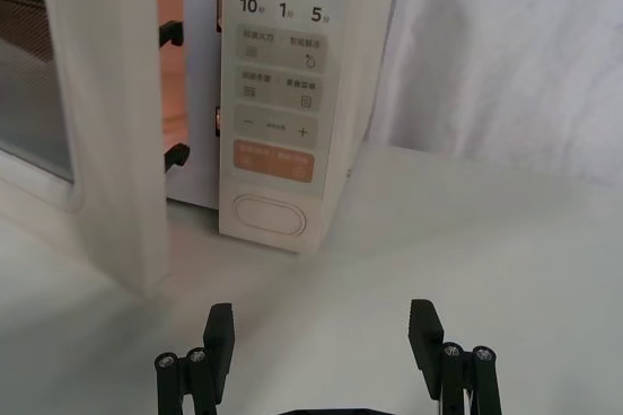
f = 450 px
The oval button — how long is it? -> My estimate is 5.7 cm.
